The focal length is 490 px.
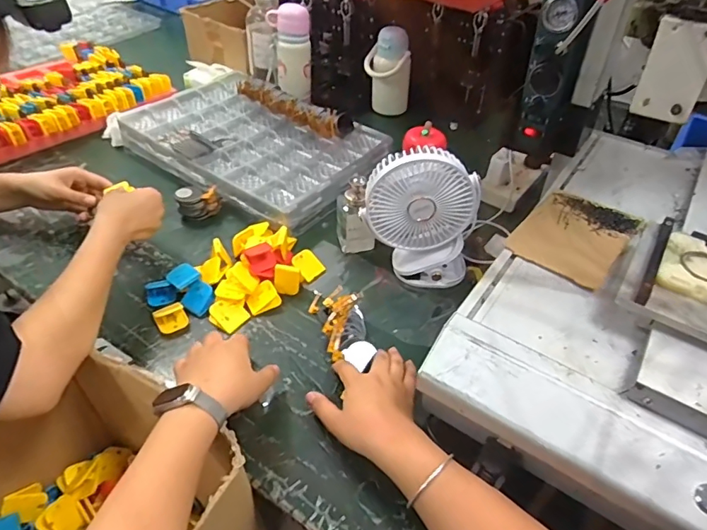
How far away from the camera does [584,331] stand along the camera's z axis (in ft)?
1.495

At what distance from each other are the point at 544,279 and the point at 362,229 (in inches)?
11.58

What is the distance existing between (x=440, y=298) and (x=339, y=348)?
0.202 metres

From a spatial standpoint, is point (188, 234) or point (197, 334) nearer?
point (197, 334)

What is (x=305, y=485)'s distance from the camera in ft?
1.645

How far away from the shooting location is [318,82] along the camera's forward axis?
1227mm

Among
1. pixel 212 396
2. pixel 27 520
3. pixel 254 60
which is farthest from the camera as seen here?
pixel 254 60

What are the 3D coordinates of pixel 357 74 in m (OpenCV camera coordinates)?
(0.010, -0.436, 1.095)

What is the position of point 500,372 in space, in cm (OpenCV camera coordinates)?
(13.4, 9.7, 43.6)

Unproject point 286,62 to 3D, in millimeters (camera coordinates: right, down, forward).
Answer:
(-144, -442, 1056)

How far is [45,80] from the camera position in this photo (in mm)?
1060

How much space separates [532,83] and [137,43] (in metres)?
1.250

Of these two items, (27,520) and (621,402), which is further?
(27,520)

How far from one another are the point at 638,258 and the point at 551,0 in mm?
353

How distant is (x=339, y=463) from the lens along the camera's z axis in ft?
1.704

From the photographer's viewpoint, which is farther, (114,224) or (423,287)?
(423,287)

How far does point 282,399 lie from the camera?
58.0cm

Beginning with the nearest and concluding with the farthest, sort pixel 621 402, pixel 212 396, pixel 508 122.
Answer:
1. pixel 621 402
2. pixel 212 396
3. pixel 508 122

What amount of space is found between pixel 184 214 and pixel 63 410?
13.18 inches

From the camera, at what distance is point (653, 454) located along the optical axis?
37.7 centimetres

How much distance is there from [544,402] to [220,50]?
1.096 metres

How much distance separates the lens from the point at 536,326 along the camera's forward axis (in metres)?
0.461

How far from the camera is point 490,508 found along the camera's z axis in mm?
421
